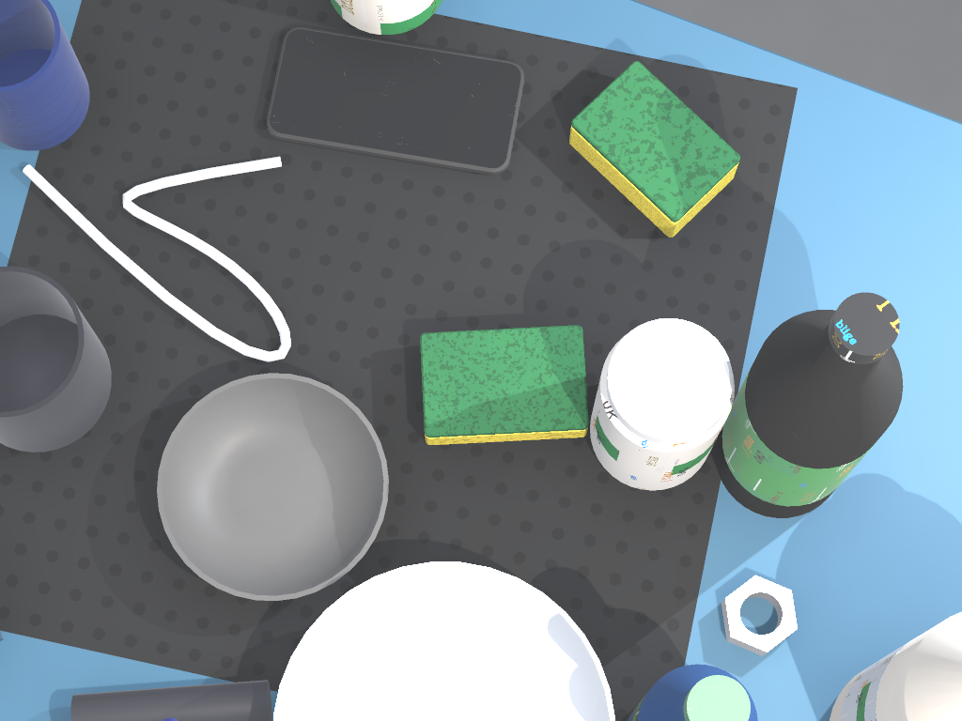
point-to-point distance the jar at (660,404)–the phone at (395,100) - 0.29 metres
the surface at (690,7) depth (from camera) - 2.18 metres
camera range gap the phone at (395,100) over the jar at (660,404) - 0.18 metres
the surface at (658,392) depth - 1.18 metres
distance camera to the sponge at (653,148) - 1.32 metres
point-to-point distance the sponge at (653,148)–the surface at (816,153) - 0.11 metres
